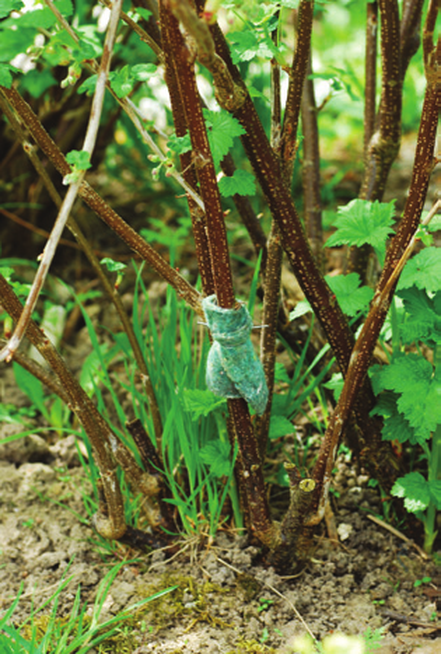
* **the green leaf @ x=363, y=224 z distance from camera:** 75 cm
